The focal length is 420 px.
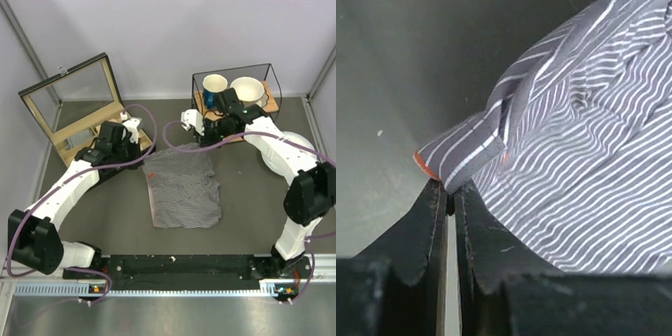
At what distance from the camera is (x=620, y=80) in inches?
12.44

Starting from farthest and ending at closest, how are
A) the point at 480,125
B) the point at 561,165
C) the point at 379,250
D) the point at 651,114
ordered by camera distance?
the point at 651,114, the point at 561,165, the point at 480,125, the point at 379,250

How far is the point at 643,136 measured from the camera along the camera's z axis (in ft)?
1.108

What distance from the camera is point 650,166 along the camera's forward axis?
0.347 meters

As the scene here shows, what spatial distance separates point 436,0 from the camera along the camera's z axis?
0.889 feet

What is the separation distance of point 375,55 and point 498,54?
85mm

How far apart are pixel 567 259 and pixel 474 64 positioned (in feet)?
0.536

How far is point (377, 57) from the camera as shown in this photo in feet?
0.870

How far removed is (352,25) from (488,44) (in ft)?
0.302

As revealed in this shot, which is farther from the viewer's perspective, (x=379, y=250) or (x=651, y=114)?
(x=651, y=114)

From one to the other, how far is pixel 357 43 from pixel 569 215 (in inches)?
7.73

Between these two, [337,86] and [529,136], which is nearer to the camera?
[337,86]

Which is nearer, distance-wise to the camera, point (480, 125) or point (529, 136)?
point (480, 125)

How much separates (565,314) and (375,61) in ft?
0.855

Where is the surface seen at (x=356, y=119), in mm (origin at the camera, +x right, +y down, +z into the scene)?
(-97, -31, 268)

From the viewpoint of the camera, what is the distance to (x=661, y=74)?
33.1cm

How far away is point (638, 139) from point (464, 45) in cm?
15.1

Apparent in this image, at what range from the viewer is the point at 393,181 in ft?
0.931

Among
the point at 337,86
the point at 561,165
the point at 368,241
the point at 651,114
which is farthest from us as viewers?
the point at 651,114

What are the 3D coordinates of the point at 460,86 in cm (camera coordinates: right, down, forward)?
(-3.0, -5.6, 28.7)

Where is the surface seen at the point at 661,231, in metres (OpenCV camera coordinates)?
(0.126, 0.050, 0.364)

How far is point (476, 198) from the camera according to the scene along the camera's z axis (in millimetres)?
121

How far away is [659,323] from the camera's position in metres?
0.034
